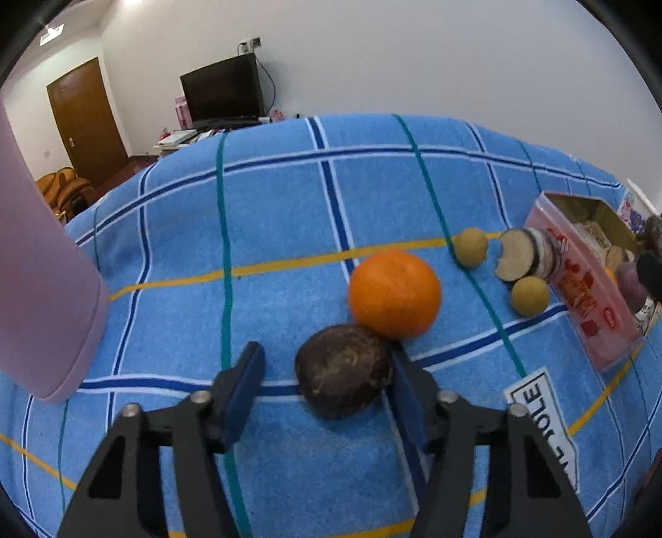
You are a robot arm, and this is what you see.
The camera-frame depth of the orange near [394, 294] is 108 millimetres.
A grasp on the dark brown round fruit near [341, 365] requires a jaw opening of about 41 millimetres.
